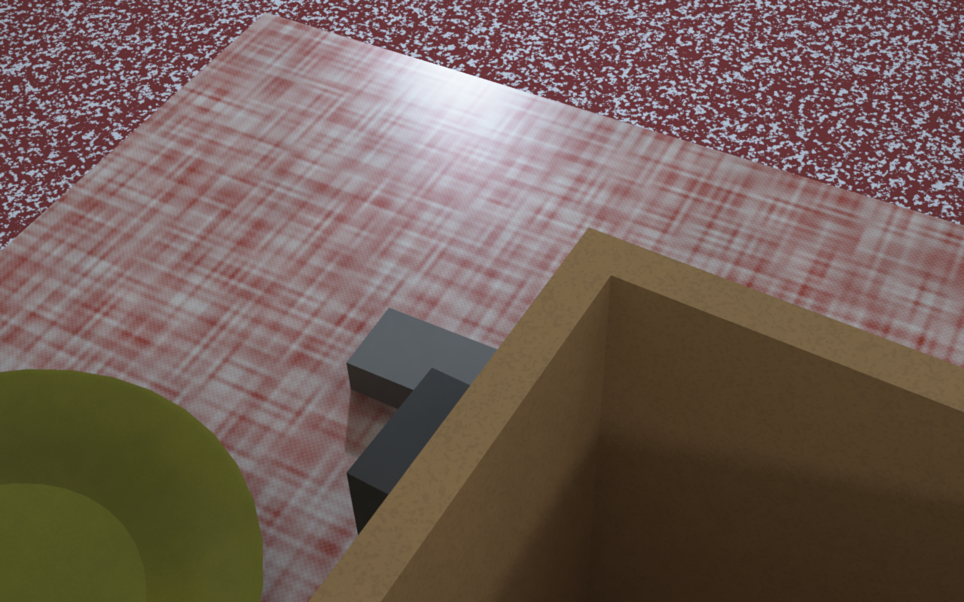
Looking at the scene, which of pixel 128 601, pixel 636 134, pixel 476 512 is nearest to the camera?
pixel 476 512

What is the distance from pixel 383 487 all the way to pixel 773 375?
154 millimetres

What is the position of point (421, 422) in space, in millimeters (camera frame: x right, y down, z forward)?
(-21, 42, 417)

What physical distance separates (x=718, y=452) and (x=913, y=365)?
0.209ft

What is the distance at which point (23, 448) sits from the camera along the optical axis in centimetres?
46.7

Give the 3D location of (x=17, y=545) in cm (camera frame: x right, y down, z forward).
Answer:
(-16.9, 8.9, 44.4)

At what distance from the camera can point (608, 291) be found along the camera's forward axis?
11.92 inches

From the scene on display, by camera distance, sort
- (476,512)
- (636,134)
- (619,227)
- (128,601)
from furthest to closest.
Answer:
1. (636,134)
2. (619,227)
3. (128,601)
4. (476,512)

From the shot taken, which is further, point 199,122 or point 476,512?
point 199,122

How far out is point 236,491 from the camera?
0.440 meters

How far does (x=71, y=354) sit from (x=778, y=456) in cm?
31.8

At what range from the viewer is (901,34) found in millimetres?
2011

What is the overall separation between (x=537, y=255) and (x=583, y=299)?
0.250m

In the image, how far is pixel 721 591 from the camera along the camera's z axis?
0.369 meters

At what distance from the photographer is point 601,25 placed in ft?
6.718

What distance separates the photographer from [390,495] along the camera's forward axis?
25.7 centimetres

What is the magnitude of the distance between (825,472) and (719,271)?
235 millimetres

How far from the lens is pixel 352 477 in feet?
1.324

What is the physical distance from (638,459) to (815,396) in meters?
0.069

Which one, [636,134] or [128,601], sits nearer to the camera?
[128,601]

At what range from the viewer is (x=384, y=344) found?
488 millimetres

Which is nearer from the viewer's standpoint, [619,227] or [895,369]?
[895,369]

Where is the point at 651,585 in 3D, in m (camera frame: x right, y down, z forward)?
(0.054, 0.090, 0.388)
